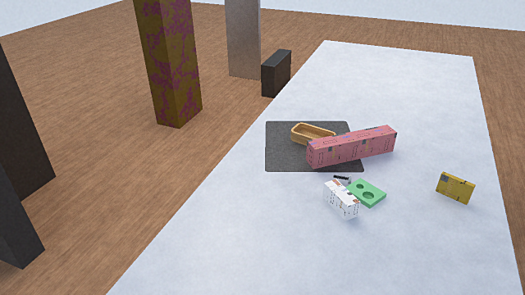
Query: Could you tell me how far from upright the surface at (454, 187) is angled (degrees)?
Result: 0
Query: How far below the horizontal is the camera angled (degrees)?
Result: 34
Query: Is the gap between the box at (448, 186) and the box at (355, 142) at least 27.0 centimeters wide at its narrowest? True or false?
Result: false
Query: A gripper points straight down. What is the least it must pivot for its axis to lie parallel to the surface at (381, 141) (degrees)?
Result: 0
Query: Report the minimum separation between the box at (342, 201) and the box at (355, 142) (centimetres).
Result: 10.6
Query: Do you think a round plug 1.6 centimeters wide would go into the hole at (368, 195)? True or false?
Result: true
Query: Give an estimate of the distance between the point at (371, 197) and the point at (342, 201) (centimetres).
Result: 11.6
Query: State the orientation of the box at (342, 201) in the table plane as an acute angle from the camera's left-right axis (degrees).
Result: 64
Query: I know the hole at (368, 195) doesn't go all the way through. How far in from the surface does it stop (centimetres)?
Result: 1.1
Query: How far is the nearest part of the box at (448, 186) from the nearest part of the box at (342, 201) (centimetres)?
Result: 23.2
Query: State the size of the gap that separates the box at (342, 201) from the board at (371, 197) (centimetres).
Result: 2.3
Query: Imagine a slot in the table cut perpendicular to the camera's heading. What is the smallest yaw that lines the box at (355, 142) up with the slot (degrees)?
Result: 19
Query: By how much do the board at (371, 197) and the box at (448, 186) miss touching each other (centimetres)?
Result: 13.2
